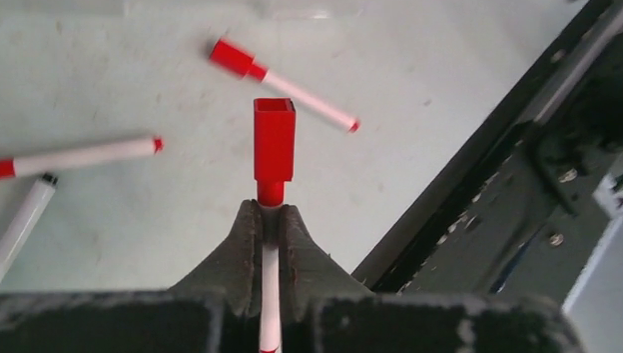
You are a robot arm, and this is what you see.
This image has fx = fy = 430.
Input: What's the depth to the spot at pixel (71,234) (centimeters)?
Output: 21.0 cm.
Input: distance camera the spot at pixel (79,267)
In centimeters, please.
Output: 21.1 cm.
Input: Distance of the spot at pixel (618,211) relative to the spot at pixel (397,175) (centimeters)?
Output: 24.2 cm.
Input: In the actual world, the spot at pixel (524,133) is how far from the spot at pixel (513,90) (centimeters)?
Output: 4.0 cm.
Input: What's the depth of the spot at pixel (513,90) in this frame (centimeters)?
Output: 37.3 cm.
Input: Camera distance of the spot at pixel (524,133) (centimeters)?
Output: 36.2 cm.
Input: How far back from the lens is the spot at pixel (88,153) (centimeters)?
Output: 21.0 cm.
